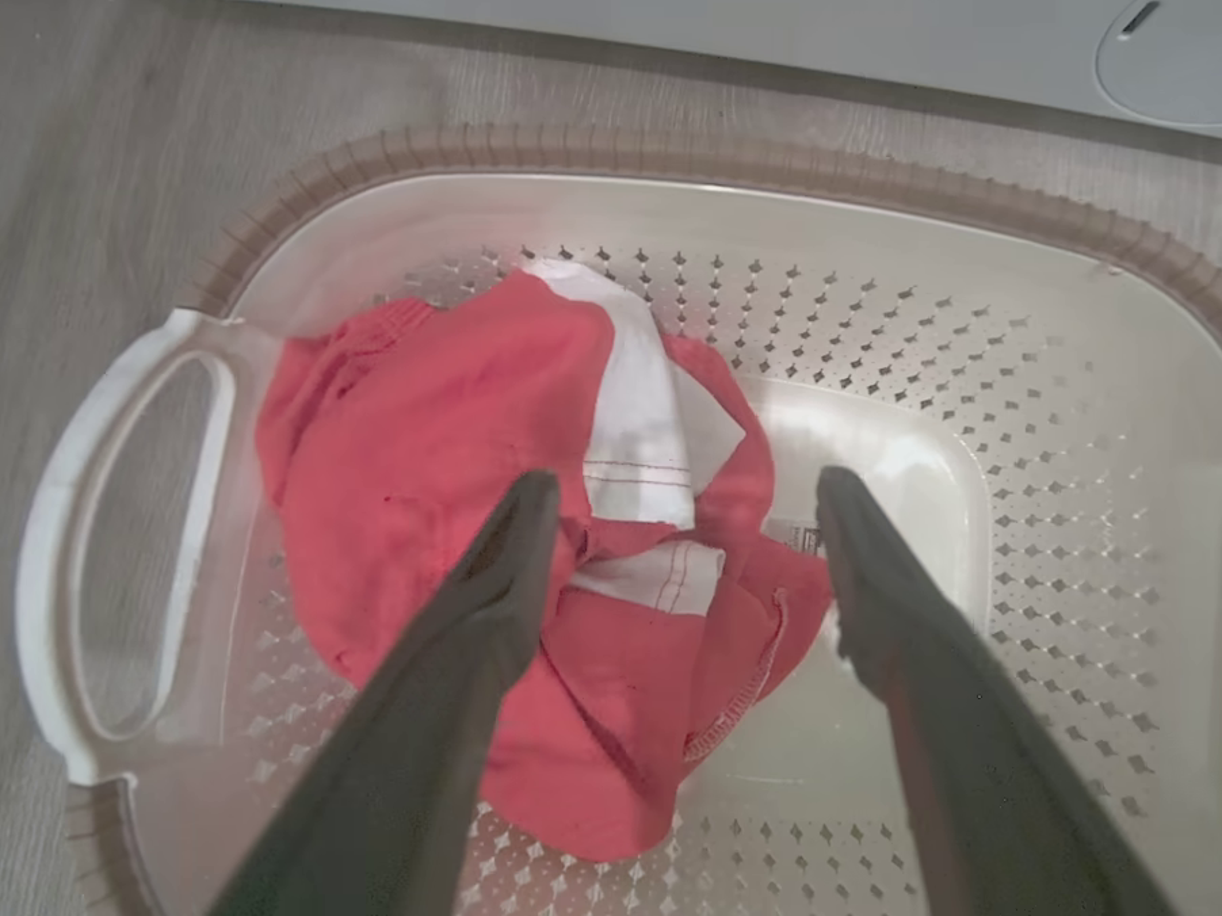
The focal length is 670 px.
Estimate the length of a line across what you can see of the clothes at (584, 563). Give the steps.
Real size ≈ 20.4 cm
Edges: (326, 334), (748, 709)
Apparent size = sqrt((748 - 326)^2 + (709 - 334)^2) = 565 px
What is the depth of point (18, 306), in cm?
35.4
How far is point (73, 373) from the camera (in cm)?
34.5
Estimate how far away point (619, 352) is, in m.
0.219
